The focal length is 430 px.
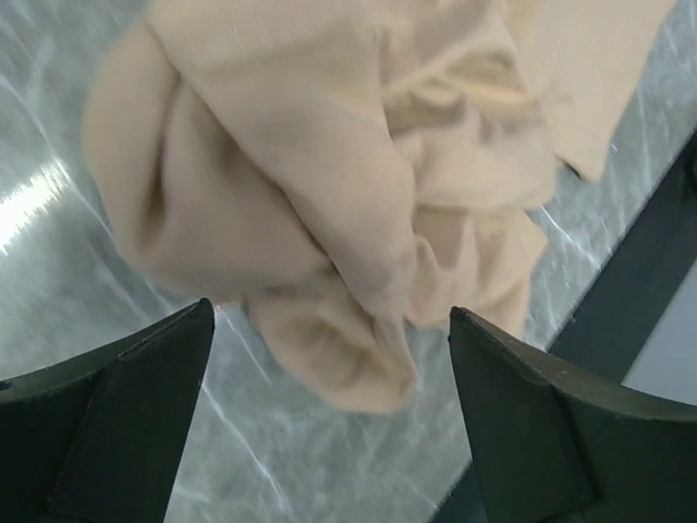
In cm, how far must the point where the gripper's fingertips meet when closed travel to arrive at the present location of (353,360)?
10.4

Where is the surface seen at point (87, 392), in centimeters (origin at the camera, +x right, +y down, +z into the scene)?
(-4.8, 2.4, 7.8)

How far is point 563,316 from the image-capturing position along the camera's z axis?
361mm

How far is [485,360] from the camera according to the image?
111 mm

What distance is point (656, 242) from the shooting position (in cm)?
40.6

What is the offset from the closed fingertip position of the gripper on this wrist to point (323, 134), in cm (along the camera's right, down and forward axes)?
(-0.3, -6.8, 1.6)

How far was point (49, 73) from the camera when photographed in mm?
173

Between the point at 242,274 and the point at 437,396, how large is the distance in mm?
195

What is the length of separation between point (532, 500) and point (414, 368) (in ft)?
0.525

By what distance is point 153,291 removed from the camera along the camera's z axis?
0.206 m

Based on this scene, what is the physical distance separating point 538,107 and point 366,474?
270 millimetres

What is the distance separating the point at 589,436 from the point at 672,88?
1.485 ft

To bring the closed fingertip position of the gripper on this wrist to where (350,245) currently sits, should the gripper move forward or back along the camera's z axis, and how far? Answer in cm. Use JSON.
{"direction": "forward", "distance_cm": 2.6}

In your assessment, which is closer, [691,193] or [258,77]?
[258,77]

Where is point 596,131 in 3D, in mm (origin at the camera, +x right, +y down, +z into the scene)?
(202, -108, 341)

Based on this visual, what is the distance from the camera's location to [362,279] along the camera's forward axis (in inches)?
7.23

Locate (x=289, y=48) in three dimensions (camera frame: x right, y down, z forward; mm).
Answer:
(-21, -80, 157)

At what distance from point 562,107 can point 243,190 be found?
27.0 cm

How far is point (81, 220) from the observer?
0.613 ft

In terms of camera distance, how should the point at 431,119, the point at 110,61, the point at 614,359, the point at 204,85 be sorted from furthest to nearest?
1. the point at 614,359
2. the point at 431,119
3. the point at 110,61
4. the point at 204,85

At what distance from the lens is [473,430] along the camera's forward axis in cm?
12.1

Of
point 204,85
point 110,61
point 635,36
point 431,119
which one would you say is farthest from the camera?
point 635,36

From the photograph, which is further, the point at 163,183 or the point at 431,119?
the point at 431,119

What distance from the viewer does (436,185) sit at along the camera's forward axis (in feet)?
0.700

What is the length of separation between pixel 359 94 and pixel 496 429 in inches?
5.32

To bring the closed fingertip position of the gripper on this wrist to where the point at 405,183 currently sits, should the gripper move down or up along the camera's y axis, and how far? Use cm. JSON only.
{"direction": "up", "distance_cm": 5.3}
